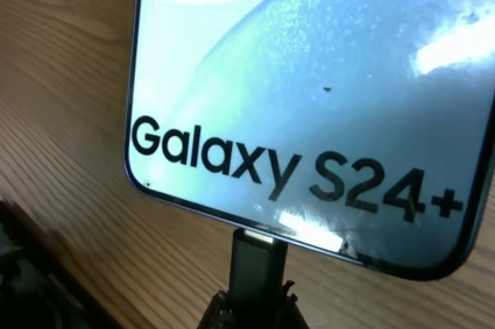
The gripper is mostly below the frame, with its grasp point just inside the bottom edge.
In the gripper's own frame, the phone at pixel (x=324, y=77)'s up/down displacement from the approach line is 2 inches up.
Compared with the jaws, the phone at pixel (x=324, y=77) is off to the right.
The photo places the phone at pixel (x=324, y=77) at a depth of 3 inches.
